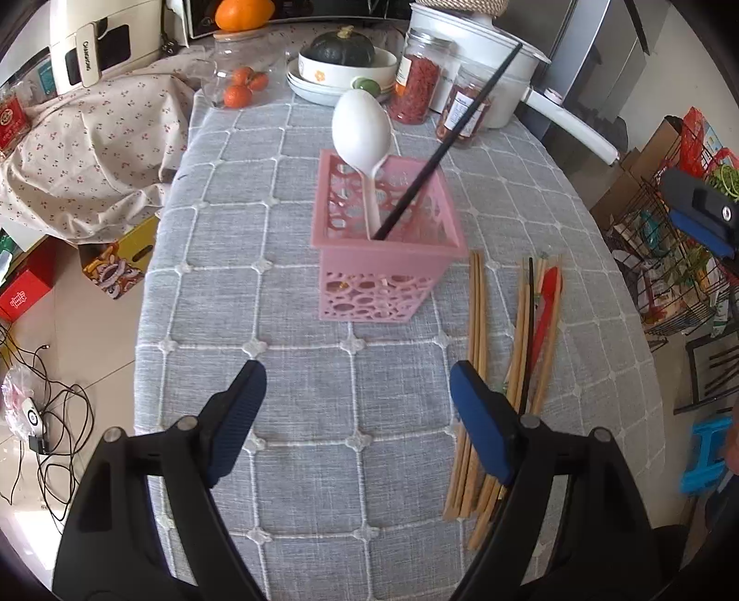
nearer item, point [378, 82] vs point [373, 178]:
point [373, 178]
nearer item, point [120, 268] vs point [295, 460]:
point [295, 460]
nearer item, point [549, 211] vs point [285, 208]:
point [285, 208]
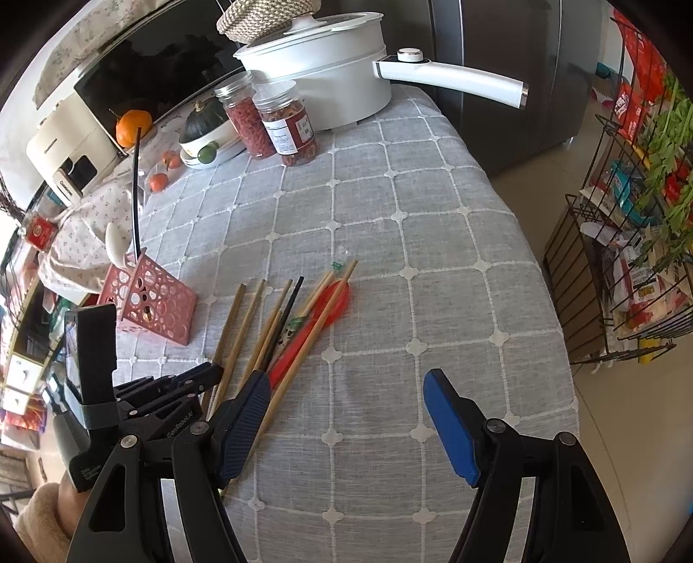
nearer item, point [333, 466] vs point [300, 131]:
point [333, 466]
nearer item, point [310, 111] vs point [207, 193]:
point [310, 111]
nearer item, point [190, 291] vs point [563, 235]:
point [190, 291]
